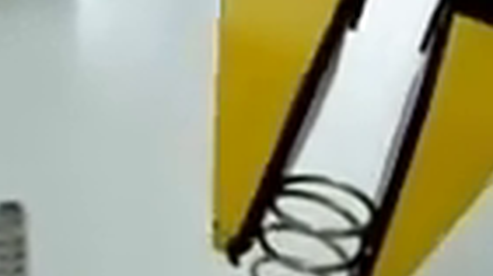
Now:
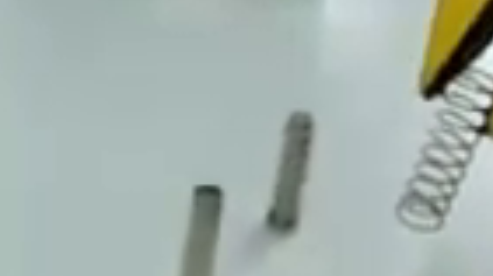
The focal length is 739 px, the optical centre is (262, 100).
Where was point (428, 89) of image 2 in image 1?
moved
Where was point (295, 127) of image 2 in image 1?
[6, 214]
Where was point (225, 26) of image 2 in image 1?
out of view
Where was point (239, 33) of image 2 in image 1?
out of view
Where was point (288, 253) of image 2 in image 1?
out of view
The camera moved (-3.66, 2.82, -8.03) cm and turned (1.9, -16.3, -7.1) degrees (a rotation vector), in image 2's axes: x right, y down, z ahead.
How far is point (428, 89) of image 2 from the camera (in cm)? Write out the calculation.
Match in image 1: it moved, so can't triangulate
Depth ≈ 20.3 cm
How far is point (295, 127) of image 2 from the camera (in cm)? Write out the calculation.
Match in image 1: (6, 214)
Lens distortion: too large to triangulate
Depth ≈ 33.5 cm
